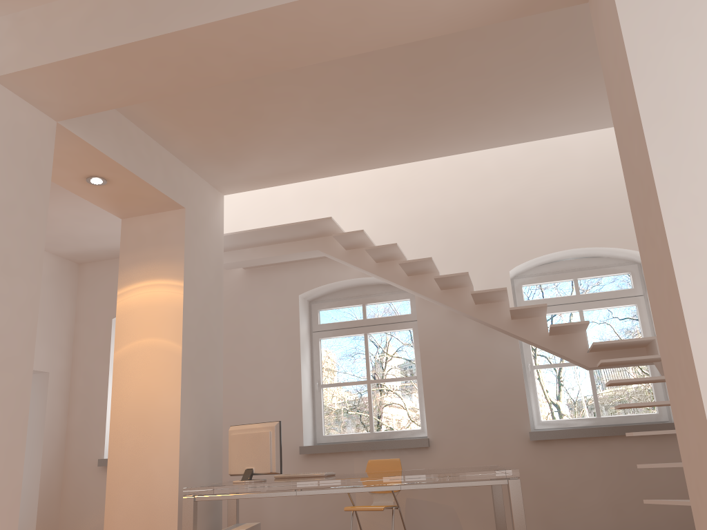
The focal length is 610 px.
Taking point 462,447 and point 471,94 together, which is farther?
point 462,447

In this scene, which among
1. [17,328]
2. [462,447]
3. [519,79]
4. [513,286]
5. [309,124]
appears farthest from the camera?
[513,286]

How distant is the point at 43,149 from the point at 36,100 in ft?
0.94

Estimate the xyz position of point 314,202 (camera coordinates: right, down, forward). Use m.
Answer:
(-0.45, -0.72, 7.09)

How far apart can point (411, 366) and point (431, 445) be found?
2.41 metres

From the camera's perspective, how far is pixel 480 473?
3.98 m

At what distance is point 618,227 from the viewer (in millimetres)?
6086

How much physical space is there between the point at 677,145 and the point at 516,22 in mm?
1863

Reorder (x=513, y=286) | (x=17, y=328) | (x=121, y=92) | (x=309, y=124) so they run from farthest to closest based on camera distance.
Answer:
(x=513, y=286)
(x=309, y=124)
(x=121, y=92)
(x=17, y=328)

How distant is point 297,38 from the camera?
3.19 metres

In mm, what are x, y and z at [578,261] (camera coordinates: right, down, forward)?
(2366, -40, 6446)

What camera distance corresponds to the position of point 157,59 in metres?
3.29

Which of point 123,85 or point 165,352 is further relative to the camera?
point 165,352

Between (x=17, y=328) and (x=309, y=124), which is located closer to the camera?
(x=17, y=328)

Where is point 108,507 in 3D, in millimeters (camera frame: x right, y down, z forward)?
(-1881, 1860, 4693)

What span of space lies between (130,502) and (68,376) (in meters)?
3.22

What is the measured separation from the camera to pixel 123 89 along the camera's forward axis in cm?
353

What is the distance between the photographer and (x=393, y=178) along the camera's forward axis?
6.90 meters

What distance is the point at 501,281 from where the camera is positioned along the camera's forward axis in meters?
6.26

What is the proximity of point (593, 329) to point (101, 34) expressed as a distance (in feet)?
22.1

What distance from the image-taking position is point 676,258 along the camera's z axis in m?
2.15

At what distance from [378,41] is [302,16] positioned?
44 cm

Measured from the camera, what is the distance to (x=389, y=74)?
13.9 feet
